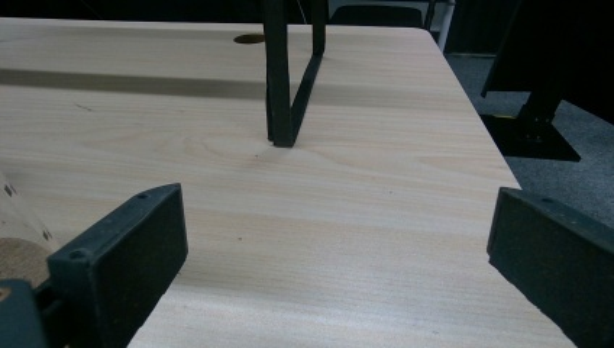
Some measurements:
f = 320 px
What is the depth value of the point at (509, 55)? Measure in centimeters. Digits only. 109.7
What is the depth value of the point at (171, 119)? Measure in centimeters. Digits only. 26.1
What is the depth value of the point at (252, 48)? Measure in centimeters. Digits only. 40.4
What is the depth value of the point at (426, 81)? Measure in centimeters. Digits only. 31.7
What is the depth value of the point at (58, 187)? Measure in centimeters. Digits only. 19.5
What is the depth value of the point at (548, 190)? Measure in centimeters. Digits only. 111.9
